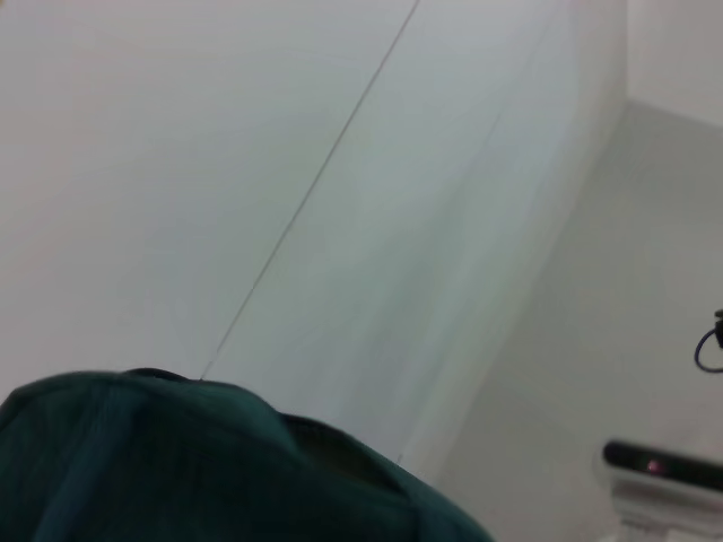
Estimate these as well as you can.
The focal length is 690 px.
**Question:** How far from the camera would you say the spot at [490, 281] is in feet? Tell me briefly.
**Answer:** 4.7 ft.

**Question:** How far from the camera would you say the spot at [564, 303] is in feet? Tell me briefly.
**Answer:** 5.7 ft.

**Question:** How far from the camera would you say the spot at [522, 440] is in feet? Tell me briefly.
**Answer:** 5.4 ft.

